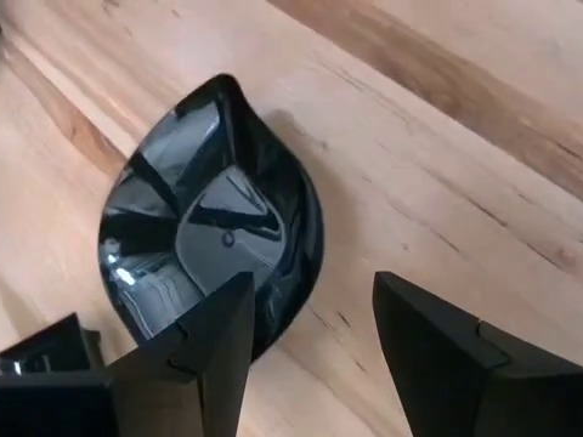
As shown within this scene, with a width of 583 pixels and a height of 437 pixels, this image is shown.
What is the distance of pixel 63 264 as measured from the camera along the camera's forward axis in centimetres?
19.2

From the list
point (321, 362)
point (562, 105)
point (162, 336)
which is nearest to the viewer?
point (162, 336)

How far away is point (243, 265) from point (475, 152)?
7.9cm

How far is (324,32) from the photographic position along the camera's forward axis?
0.464ft

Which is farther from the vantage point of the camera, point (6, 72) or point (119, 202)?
point (6, 72)

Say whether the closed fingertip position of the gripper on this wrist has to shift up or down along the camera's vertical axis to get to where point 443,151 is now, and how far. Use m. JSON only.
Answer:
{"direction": "up", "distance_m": 0.040}

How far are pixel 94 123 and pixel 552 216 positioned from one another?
0.625ft

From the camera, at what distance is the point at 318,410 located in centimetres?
13.9

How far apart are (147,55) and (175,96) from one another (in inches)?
1.06

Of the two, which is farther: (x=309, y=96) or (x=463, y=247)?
(x=309, y=96)

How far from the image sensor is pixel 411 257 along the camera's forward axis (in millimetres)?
128

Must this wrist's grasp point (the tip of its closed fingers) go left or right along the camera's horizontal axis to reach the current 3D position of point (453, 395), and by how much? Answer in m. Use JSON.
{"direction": "right", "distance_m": 0.020}

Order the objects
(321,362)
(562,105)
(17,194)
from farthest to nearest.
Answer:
(17,194) → (321,362) → (562,105)

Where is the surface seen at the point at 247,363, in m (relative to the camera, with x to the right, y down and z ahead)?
(-0.010, 0.034, 0.092)

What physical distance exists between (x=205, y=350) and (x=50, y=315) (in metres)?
0.173

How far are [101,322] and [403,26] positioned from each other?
0.177 meters

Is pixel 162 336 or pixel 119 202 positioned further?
pixel 119 202

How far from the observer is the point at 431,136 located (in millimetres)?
127

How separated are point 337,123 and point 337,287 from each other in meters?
0.058

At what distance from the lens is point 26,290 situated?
0.666 ft

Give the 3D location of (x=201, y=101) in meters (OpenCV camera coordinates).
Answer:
(-0.031, -0.040, 0.132)

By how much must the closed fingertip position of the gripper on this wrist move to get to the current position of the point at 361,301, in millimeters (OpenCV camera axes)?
(16, 10, 25)

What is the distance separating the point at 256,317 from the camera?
121mm

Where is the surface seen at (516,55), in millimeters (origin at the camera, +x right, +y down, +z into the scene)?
(67, -48, 118)

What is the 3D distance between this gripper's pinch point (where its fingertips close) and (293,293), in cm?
1.3

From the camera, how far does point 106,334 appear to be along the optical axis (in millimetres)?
179

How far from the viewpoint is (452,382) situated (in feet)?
0.220
